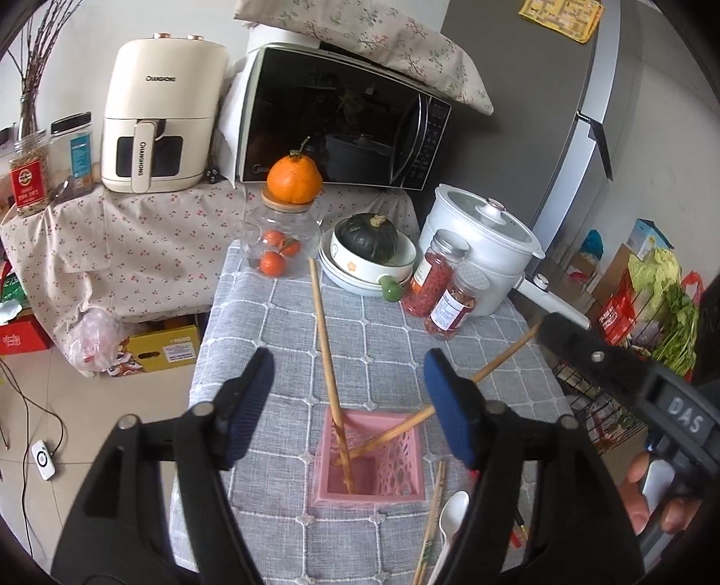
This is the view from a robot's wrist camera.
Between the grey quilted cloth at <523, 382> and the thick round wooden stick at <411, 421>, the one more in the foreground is the thick round wooden stick.
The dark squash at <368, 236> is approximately 10.2 cm in width.
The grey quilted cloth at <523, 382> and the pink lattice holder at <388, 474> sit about 32.4 cm from each other.
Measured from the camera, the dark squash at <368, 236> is 43.3 cm away.
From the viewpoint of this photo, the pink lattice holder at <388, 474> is 20.8 cm away.
